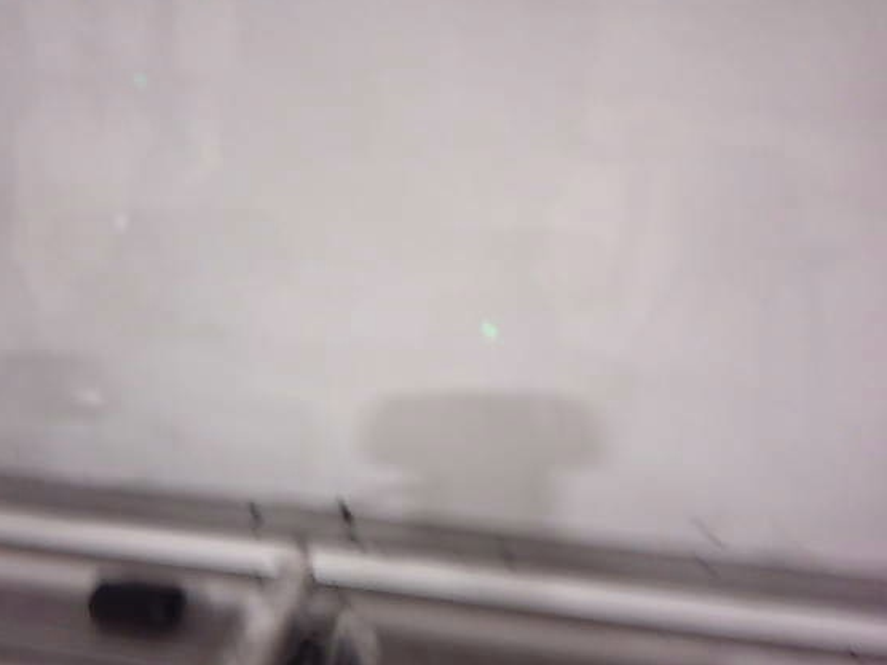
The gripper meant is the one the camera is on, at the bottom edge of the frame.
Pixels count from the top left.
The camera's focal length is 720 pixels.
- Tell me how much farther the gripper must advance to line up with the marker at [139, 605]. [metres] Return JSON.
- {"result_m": 0.132}
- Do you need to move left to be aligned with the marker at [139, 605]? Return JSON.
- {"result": true}
